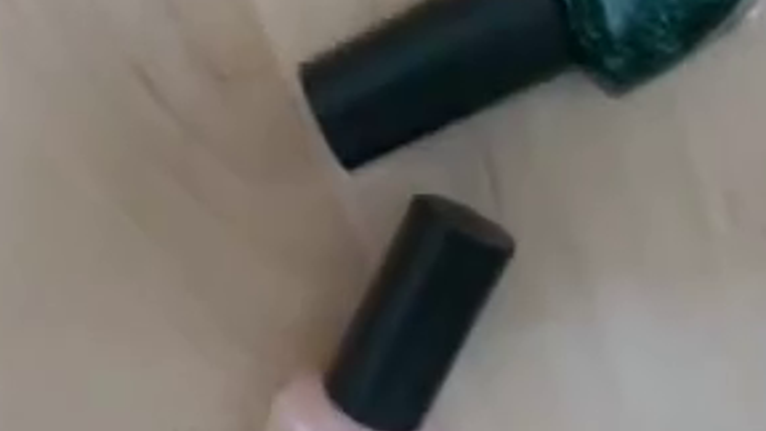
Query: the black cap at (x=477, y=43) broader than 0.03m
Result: No.
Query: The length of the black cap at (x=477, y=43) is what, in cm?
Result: ~3.2cm.
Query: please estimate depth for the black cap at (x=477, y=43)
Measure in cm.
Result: ~10.5cm.
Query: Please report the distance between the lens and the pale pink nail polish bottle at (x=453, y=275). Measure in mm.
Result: ~111mm.
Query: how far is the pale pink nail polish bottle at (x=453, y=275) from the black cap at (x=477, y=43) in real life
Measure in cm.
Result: ~2.9cm.
